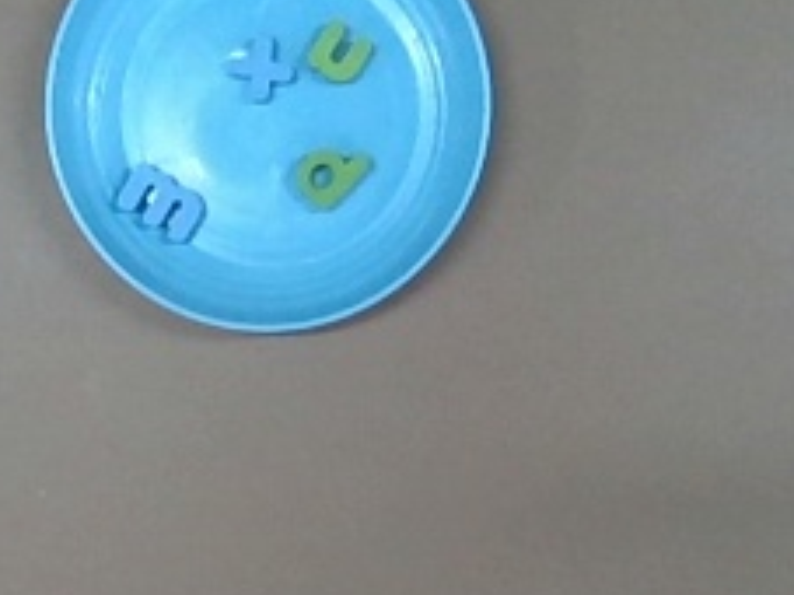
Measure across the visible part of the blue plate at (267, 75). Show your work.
True size ≈ 19.8 cm
Opposite edges: (69, 204), (467, 5)
Size in pixels = √((467 - 69)² + (204 - 5)²) = 445 px
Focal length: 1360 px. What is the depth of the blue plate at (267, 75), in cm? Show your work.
Distance = focal length · true size / size in pixels = 1360 · 19.8 / 445 = 60.5 cm
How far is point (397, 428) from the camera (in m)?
0.645
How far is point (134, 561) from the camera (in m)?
0.656
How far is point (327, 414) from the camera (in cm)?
64.5
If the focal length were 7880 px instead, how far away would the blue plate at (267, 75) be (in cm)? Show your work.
Distance = focal length · true size / size in pixels = 7880 · 19.8 / 445 = 350.6 cm
